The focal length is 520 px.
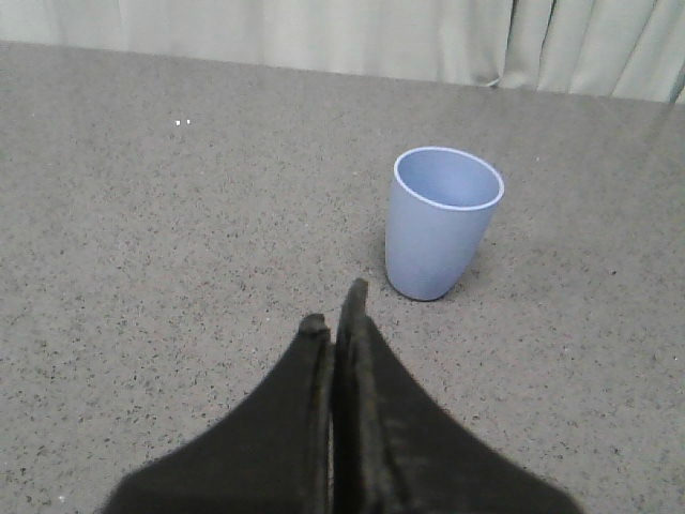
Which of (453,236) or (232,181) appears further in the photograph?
(232,181)

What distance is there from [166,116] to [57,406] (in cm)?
36.8

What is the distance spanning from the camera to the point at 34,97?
59.9 cm

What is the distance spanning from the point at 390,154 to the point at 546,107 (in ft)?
0.939

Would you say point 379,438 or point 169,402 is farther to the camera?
point 169,402

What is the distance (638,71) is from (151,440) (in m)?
0.799

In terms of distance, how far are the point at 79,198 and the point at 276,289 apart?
206 mm

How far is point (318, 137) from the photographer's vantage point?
0.602 meters

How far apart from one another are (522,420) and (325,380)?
29.0 cm

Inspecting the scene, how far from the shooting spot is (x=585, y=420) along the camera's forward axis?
1.159ft

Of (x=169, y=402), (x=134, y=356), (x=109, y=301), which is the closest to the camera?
(x=169, y=402)

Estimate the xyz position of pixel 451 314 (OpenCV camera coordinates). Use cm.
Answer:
(8.5, 6.4, 41.4)

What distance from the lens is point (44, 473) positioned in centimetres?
28.8

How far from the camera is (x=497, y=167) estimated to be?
595mm

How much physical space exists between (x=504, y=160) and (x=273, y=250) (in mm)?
313

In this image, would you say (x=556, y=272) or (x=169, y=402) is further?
(x=556, y=272)

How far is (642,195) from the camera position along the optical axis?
1.910 ft

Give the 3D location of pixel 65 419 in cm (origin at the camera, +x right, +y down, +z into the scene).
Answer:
(-16.4, 11.0, 31.3)

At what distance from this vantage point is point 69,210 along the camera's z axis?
17.96 inches

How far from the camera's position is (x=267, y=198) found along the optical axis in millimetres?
502

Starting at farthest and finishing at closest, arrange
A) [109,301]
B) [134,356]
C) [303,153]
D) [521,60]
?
[521,60], [303,153], [109,301], [134,356]

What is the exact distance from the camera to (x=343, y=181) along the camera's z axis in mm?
538

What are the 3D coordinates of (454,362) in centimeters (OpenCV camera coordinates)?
(8.0, 9.3, 37.7)
